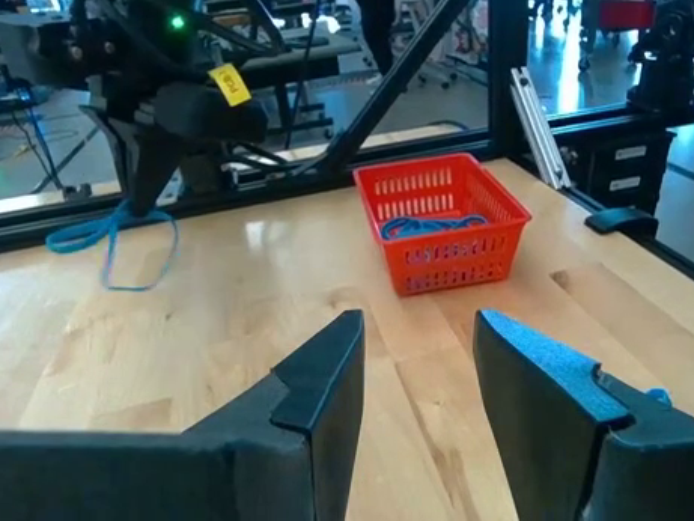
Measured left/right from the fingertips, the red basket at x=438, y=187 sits 1.9 inches right.
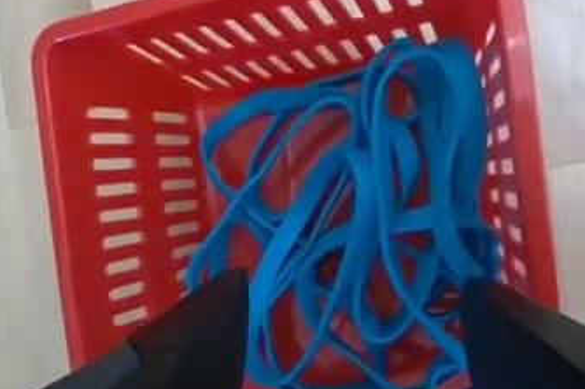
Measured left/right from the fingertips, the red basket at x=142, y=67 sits 2.2 inches left.
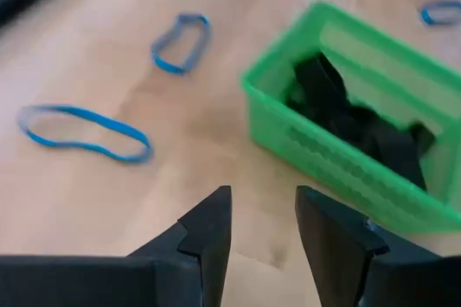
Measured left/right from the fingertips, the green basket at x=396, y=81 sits 4.3 inches right.
